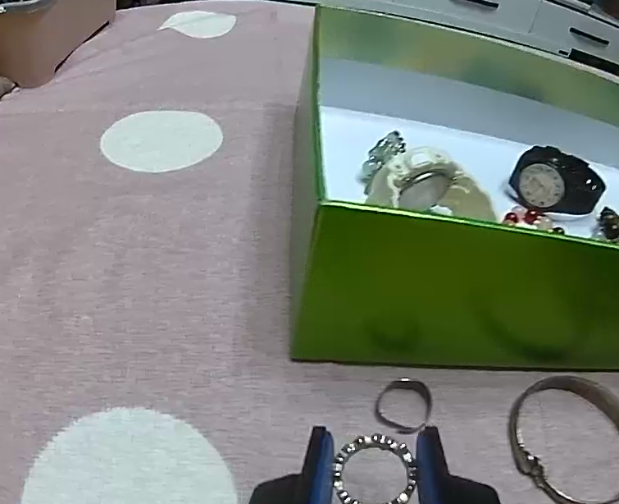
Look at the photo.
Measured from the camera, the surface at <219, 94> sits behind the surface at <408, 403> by 6.0 inches.
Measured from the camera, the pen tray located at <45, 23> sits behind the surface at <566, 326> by 4.9 inches.
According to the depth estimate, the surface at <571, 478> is 6.2 inches from the camera.
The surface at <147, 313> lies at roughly 7.5 inches from the camera.
